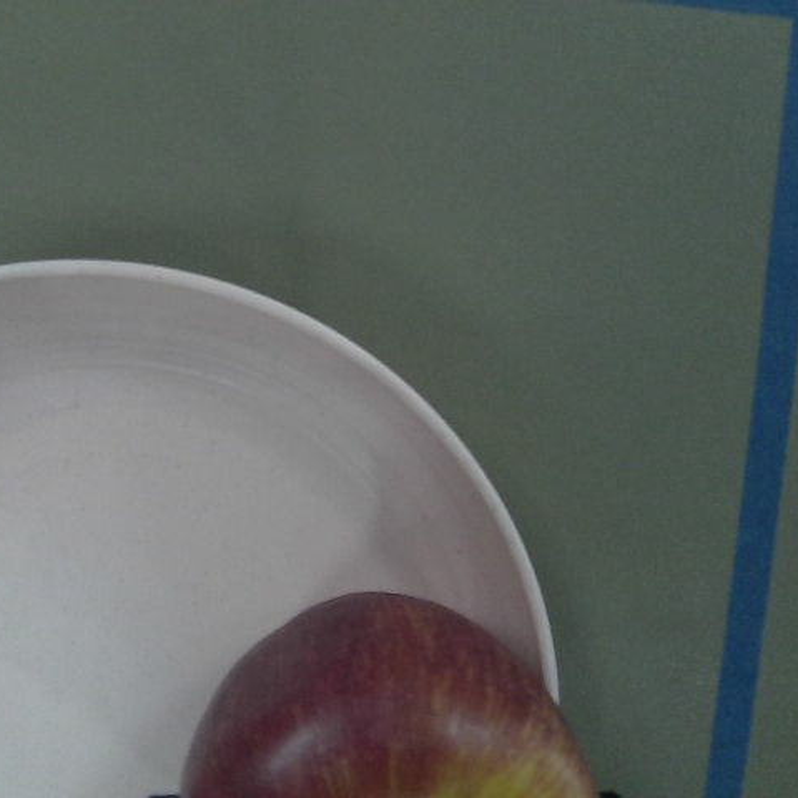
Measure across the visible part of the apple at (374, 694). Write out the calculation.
Real span ≈ 6.5 cm
Opposite edges: (216, 694), (549, 694)
Span in pixels = 549 - 216 = 333 px
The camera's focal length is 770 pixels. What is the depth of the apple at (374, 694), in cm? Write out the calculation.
Distance from the camera = focal length × real span / span in pixels = 770 × 6.5 / 333 = 15.0 cm
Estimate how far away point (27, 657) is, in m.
0.186
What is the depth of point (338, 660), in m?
0.145
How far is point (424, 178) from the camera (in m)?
0.186
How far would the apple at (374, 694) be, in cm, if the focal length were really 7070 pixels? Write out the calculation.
Distance from the camera = focal length × real span / span in pixels = 7070 × 6.5 / 333 = 138.0 cm
